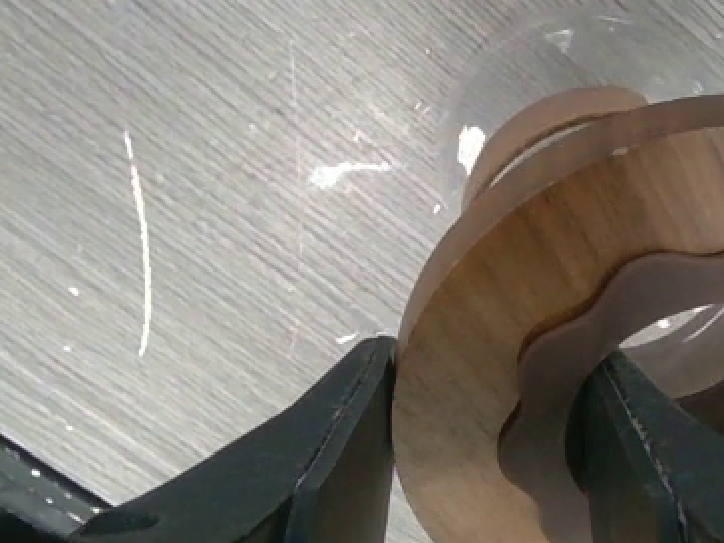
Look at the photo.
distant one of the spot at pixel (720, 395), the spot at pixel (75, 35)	spot at pixel (75, 35)
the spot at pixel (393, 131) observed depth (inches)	10.9
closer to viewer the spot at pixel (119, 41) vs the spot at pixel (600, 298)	spot at pixel (600, 298)
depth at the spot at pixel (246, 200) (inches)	11.6
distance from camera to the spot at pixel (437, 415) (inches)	5.2
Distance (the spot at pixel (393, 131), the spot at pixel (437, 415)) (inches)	6.3
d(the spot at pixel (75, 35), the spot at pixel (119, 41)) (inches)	0.5
